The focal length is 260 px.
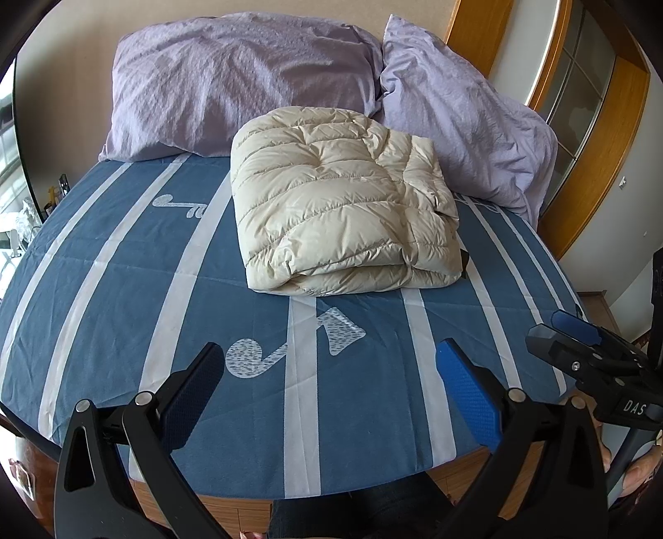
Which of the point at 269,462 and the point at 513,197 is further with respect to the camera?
the point at 513,197

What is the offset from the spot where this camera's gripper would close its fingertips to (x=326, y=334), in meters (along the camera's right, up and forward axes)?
(-0.004, -0.024, 0.100)

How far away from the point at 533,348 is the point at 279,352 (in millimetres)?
190

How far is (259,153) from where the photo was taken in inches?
10.88

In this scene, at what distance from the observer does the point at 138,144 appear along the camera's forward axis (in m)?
0.337

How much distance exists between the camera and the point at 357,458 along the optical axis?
158mm

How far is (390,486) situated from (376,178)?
0.971ft

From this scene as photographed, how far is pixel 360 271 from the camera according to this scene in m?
0.248

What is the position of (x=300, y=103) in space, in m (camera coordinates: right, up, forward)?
(-0.056, 0.305, 0.390)

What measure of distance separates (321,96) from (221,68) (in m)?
0.200

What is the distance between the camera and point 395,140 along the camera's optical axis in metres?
0.341

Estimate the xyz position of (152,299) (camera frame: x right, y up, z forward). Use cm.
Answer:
(-17.7, -2.8, 20.7)

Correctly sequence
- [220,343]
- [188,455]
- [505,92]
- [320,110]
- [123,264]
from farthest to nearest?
[505,92] > [320,110] > [123,264] > [220,343] > [188,455]

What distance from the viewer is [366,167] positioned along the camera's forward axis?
28.0 cm

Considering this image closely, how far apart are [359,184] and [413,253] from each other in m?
0.087

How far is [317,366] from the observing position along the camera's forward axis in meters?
0.207

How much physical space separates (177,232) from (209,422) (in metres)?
0.223

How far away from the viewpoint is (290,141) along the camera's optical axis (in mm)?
292

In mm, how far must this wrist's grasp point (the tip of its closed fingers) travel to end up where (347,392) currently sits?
96

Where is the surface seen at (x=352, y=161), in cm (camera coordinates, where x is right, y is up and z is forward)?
(2.6, 12.9, 28.3)

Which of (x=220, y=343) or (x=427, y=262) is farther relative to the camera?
(x=427, y=262)

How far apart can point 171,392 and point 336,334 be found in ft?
0.581

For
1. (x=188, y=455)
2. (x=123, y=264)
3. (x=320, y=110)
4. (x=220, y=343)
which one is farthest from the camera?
(x=320, y=110)

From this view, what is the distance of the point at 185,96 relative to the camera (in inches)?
12.82

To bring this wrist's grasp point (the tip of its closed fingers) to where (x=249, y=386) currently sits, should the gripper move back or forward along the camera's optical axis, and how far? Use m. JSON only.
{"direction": "forward", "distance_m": 0.050}

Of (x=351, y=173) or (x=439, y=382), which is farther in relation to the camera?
(x=351, y=173)

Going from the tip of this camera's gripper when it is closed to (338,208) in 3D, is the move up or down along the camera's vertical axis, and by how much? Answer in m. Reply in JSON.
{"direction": "up", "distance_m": 0.089}
